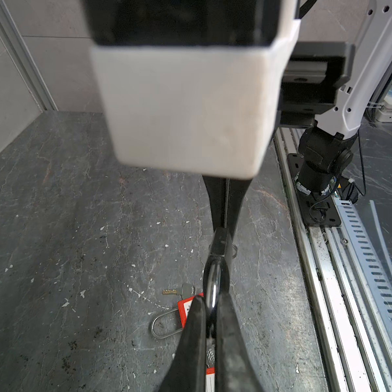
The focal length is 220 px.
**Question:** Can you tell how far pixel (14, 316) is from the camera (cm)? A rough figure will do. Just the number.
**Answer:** 35

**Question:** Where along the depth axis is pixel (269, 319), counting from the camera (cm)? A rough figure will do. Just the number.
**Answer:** 32

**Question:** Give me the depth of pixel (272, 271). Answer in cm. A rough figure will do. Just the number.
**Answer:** 37

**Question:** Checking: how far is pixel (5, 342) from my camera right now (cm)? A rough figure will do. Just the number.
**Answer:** 33

